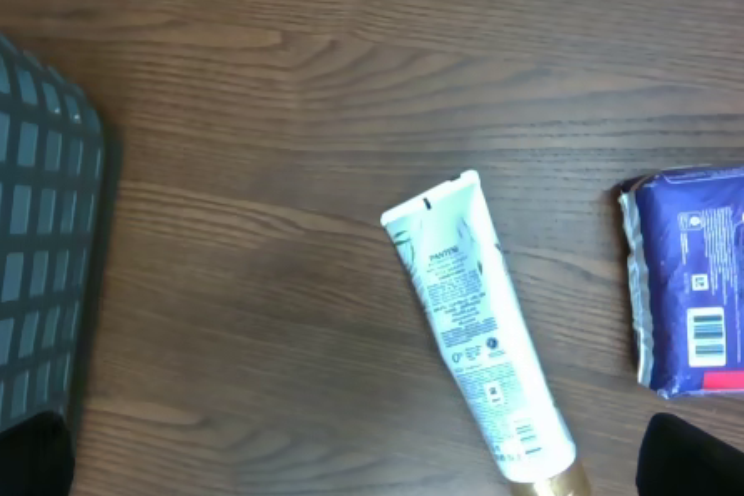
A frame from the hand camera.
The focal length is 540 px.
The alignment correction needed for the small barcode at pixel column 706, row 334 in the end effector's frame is 0.201 meters to the right and 0.100 meters down.
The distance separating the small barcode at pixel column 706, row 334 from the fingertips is 0.286 meters.
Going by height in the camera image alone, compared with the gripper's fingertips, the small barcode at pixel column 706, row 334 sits higher.
